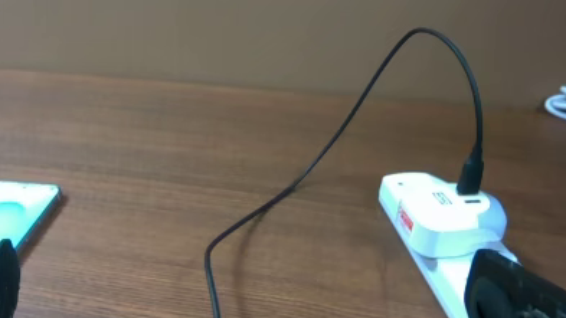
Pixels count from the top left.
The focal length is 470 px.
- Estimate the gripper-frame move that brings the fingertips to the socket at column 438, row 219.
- The gripper should go 5.1 in right, 5.3 in down and 7.2 in forward.
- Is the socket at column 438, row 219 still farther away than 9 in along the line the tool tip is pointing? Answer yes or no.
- No
